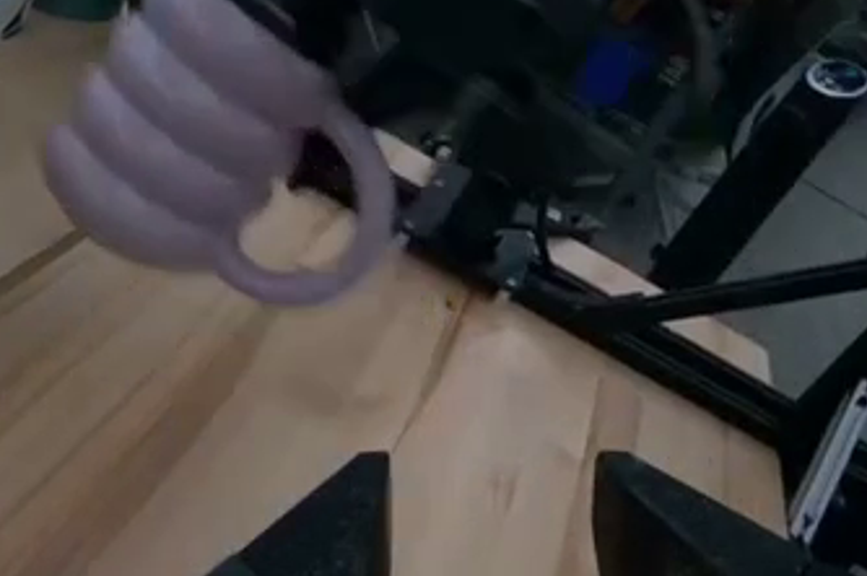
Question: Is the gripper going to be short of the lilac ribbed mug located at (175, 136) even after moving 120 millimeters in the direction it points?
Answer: Yes

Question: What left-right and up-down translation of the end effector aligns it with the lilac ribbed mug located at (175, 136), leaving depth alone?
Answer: 103 millimeters left, then 24 millimeters up

